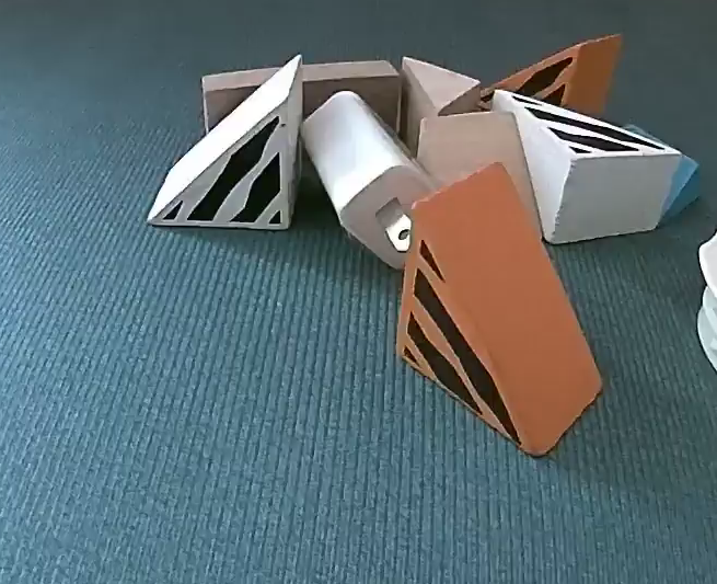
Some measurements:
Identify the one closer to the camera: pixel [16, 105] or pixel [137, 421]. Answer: pixel [137, 421]
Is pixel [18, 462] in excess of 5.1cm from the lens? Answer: yes
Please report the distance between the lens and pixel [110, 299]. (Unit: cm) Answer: 16.2cm
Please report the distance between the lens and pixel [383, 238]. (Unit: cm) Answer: 16.3cm
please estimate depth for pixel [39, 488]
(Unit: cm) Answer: 11.9cm
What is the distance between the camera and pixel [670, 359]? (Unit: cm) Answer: 15.9cm
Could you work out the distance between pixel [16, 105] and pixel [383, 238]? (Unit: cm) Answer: 18.3cm
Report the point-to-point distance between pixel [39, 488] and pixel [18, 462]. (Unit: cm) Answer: 0.9cm
